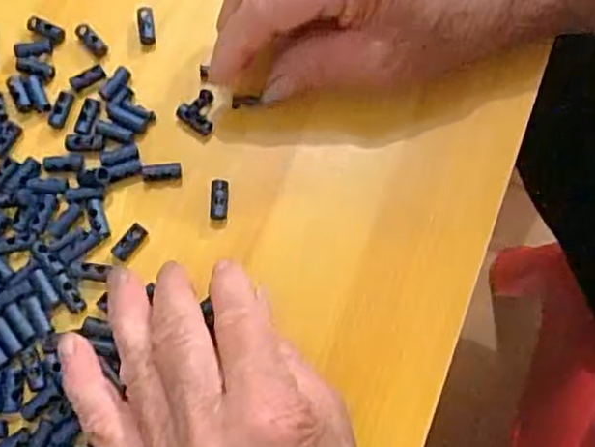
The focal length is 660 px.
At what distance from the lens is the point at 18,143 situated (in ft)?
1.047

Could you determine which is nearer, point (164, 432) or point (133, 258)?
point (164, 432)

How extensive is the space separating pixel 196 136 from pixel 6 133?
93mm

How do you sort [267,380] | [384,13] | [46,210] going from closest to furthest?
[267,380] → [384,13] → [46,210]

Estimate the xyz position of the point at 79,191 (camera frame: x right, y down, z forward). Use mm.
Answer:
(-102, -15, 309)

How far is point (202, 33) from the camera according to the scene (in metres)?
0.343

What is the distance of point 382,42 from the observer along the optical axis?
28.8 centimetres

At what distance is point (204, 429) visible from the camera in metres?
0.214

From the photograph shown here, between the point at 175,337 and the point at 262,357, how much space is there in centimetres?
3.2

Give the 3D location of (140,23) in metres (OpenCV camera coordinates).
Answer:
(-0.080, -0.102, 0.339)

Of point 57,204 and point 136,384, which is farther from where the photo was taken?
point 57,204

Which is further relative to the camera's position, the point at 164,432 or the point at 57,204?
the point at 57,204

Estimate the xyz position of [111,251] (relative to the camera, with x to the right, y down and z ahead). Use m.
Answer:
(-0.086, 0.013, 0.305)

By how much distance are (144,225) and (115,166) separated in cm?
3.1

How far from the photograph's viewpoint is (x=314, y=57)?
12.03 inches

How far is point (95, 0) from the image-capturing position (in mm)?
343

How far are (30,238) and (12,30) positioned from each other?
113mm

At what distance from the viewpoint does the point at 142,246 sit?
30.9 centimetres

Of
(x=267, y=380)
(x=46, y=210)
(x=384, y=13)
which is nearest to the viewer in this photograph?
(x=267, y=380)

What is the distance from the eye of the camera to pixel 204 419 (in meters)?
0.217

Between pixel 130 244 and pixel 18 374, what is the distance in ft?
0.243

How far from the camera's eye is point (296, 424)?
0.217 metres

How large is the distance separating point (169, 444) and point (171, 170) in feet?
0.446
